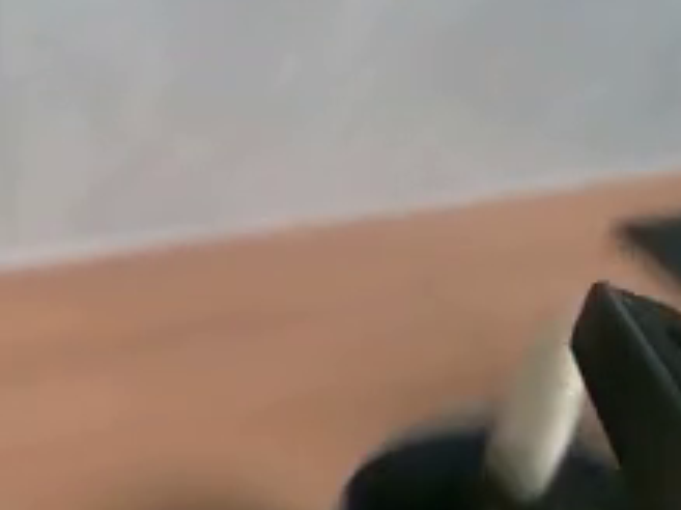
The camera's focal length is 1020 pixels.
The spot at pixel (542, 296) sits 88.0 centimeters from the camera.
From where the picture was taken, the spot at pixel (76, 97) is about 78.2 centimeters away.
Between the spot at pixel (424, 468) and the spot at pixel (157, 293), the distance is 43.4 centimeters.
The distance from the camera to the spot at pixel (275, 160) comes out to 89.7 centimeters.
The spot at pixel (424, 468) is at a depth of 39.9 centimeters.
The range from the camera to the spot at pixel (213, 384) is 71.1 centimeters.
